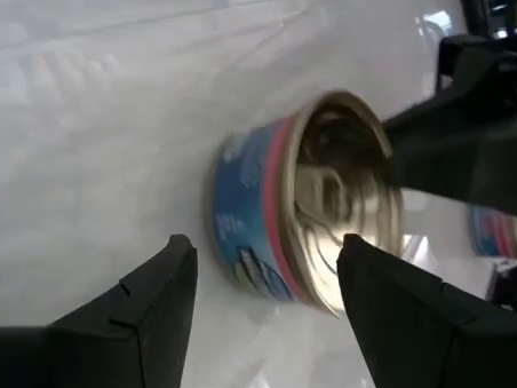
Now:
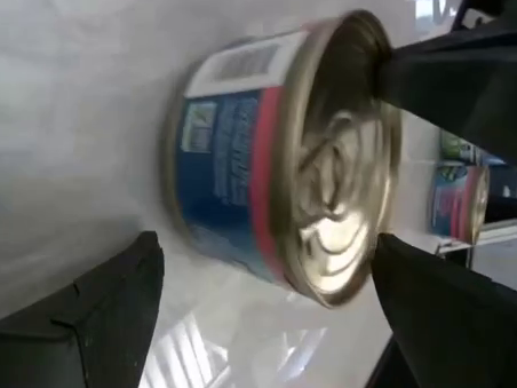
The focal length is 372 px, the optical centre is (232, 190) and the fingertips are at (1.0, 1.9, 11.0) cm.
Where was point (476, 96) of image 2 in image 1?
[470, 169]
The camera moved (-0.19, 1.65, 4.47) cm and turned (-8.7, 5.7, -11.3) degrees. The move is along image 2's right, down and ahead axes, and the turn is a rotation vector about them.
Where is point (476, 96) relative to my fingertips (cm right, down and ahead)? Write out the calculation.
Match in image 1: (470, 169)
Lens distortion: small
With the camera's turn undone = (470, 169) rotated by (8.7, -5.7, 11.3) degrees = (428, 156)
Parallax in y = 156 − 96 = 60 px
Pixels from centre = 156 − 190 = -34 px
Depth = (focal length × move down − pixels from centre × move ahead) / parallax = (372 × 1.65 − (-34) × 4.47) / 60 = (613.8 − (-151.98)) / 60 = 765.78 / 60 = 12.8 cm
Right of the camera = (x − centre x) × depth / focal length = (476 − 232) × 12.8 / 372 = 8.4 cm
Down from the camera = (y − centre y) × depth / focal length = (96 − 190) × 12.8 / 372 = -3.2 cm
Offset = (right, down, depth) − fingertips = (8.4, -3.2, 12.8) − (1.0, 1.9, 11.0) = (7.4, -5.1, 1.8) cm
Between the fingers? no
